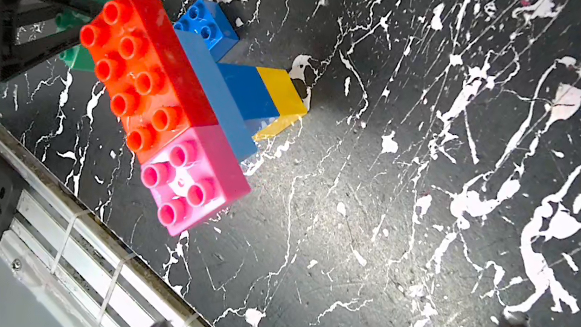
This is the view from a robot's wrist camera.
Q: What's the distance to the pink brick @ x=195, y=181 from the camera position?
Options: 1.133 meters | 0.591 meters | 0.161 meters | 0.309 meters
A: 0.161 meters
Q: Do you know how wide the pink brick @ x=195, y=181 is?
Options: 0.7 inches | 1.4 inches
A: 1.4 inches
